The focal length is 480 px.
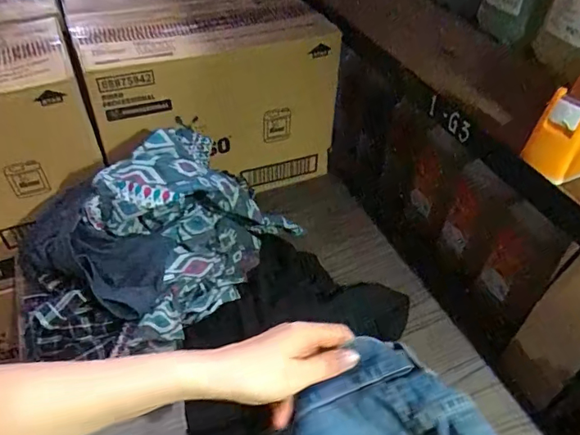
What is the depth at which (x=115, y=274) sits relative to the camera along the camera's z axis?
0.649 meters

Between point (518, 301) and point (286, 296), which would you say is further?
point (518, 301)

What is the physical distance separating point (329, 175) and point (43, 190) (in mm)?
509

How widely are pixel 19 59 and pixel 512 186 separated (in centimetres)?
81.8

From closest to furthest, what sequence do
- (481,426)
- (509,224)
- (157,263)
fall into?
1. (481,426)
2. (157,263)
3. (509,224)

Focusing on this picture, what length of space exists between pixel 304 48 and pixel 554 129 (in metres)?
0.393

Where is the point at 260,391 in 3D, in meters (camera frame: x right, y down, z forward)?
(-0.024, 0.140, 0.388)

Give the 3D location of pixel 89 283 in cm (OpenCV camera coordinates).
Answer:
(-27.0, 8.9, 65.0)

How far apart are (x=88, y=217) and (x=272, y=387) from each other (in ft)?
1.295

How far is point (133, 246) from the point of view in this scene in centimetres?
64.4

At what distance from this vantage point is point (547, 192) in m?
0.833

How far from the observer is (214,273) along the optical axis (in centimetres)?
68.2

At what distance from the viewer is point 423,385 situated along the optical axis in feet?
1.331

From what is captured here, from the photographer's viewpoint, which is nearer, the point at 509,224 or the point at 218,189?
the point at 218,189

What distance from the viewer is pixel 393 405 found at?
0.402 m

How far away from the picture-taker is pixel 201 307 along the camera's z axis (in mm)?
629

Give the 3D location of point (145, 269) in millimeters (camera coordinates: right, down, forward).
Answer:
(-193, 69, 644)

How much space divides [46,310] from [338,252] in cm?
44.1

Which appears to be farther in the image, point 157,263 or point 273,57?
point 273,57

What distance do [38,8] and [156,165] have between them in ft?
1.255

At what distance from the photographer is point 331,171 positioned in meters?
0.963

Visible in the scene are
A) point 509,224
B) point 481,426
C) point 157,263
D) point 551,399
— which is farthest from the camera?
point 509,224

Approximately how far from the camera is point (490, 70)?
2.775ft
